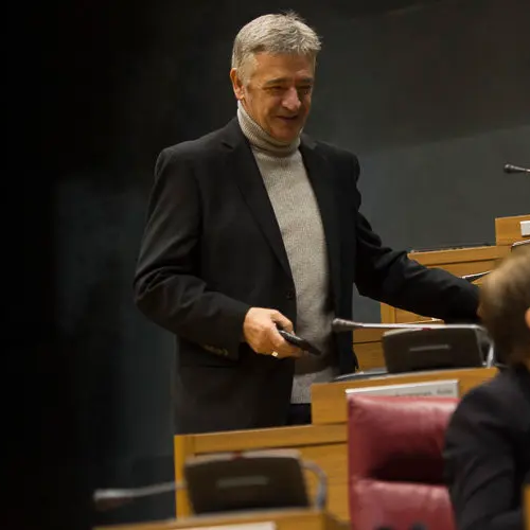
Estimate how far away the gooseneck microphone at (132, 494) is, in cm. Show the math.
Edges: (92, 496), (183, 488)
Real span across the line of sight ≈ 10.3 cm
Apparent span = √((183 - 92)² + (496 - 488)²) = 91 px
Focal length ≈ 2780 px
Distance = focal length · real span / apparent span = 2780 · 10.3 / 91 = 314.7 cm
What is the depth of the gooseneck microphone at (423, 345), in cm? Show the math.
Edges: (333, 330), (488, 336)
Real span across the line of sight ≈ 25.4 cm
Apparent span = √((488 - 333)² + (336 - 330)²) = 155 px
Distance = focal length · real span / apparent span = 2780 · 25.4 / 155 = 455.6 cm
